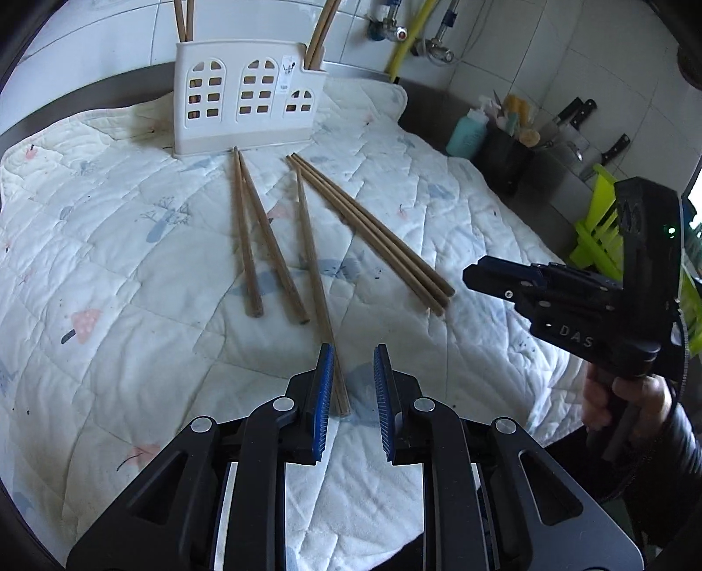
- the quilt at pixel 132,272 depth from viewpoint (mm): 142
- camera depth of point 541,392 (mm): 173
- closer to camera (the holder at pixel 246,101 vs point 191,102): point 191,102
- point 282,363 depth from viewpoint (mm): 141
